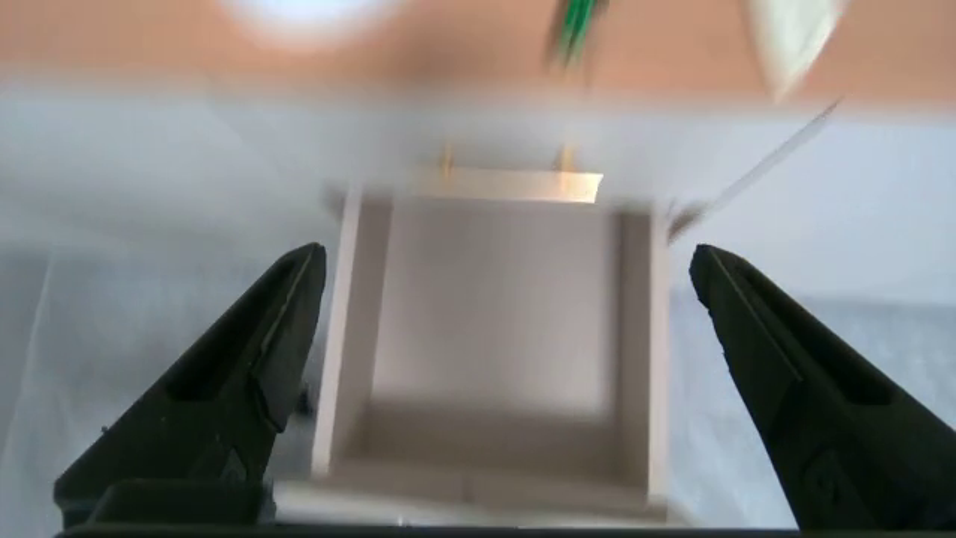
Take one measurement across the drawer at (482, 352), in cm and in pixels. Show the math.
Actual size ≈ 35.7 cm
Edge pixels: (328, 343), (667, 363)
Size in pixels = √((667 − 328)² + (363 − 343)²) = 340 px
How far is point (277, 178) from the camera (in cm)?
43.6
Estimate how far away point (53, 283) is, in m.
1.061
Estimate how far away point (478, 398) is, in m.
0.642
